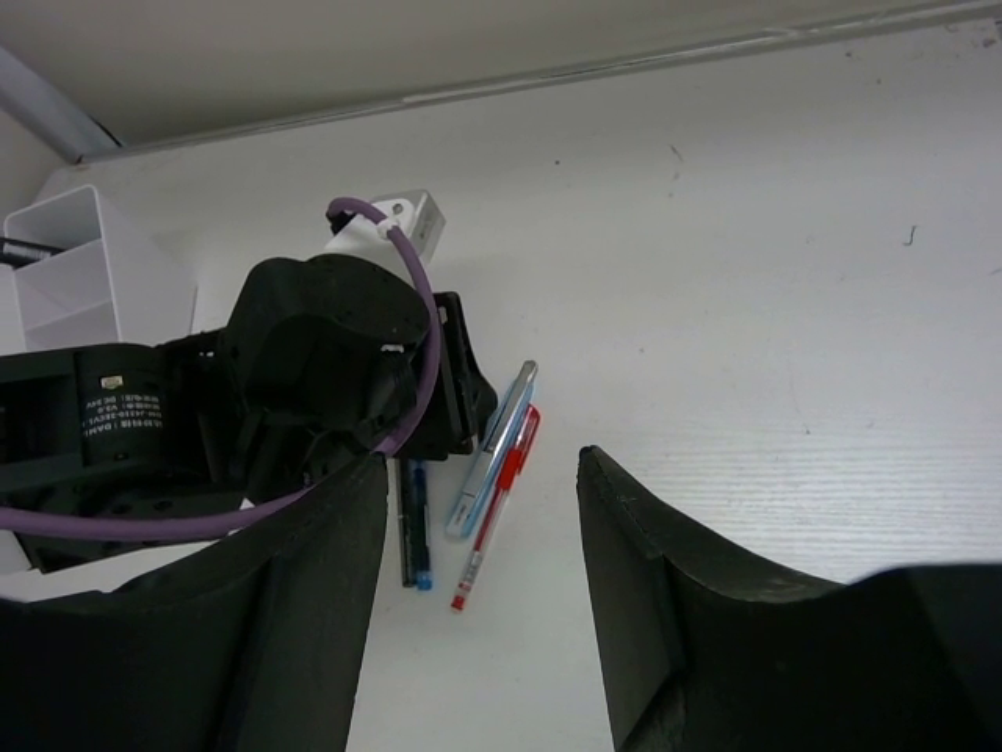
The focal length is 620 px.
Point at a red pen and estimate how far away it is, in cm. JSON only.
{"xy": [517, 455], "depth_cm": 43.5}
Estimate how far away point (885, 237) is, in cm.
44.4
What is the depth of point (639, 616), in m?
0.078
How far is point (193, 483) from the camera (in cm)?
24.4
